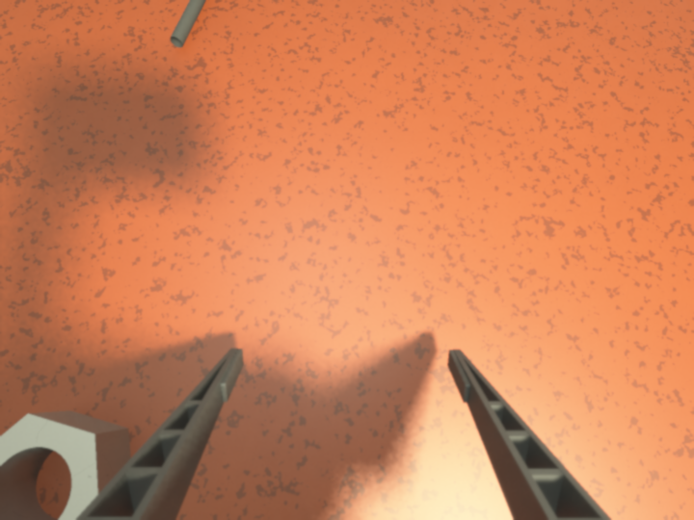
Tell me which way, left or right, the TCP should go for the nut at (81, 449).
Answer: Left, judging by the image.
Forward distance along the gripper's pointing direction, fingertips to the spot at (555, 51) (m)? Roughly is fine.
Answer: I'd say 0.11 m.
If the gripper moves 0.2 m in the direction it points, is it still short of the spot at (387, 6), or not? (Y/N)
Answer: N
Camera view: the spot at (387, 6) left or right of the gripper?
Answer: Right!
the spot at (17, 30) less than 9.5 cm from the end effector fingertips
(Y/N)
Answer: N
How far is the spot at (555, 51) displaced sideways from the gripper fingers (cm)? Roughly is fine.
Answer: I'd say 11 cm to the right.
